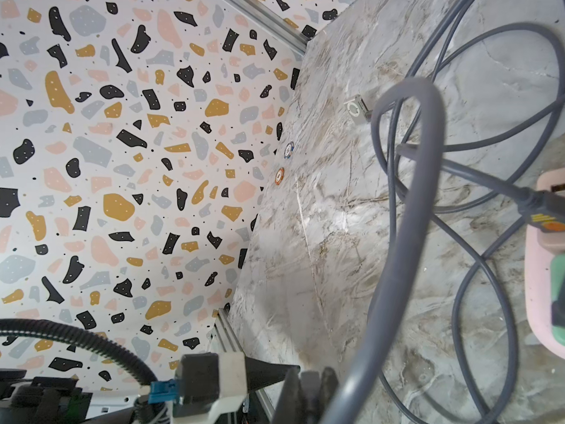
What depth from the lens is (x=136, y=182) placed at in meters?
0.699

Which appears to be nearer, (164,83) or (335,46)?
(335,46)

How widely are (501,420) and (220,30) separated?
83.8 cm

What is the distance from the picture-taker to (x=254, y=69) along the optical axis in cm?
76.9

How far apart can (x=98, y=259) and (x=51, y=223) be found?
0.367 ft

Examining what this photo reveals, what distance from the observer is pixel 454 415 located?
201 millimetres

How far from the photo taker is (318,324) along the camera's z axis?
1.263 ft

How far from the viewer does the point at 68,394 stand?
0.881ft

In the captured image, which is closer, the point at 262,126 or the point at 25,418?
the point at 25,418

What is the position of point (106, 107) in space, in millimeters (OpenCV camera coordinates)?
(-381, -210, 665)

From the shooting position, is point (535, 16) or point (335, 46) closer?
point (535, 16)

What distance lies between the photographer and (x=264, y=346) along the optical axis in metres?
0.509

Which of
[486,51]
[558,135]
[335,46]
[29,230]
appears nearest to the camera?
[558,135]

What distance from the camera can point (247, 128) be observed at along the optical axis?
0.778m

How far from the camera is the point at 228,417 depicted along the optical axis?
21.9cm

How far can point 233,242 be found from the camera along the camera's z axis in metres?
0.792

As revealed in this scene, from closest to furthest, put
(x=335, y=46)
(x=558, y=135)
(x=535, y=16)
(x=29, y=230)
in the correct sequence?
1. (x=558, y=135)
2. (x=535, y=16)
3. (x=335, y=46)
4. (x=29, y=230)

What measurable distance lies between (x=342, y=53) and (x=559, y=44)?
398mm

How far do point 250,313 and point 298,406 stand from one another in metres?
0.554

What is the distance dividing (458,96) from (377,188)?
128 millimetres

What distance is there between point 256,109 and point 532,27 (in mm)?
630

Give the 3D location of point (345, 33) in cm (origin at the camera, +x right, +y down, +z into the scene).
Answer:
(13.0, -33.3, 56.5)

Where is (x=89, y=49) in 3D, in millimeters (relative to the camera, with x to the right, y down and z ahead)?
(-399, -315, 645)
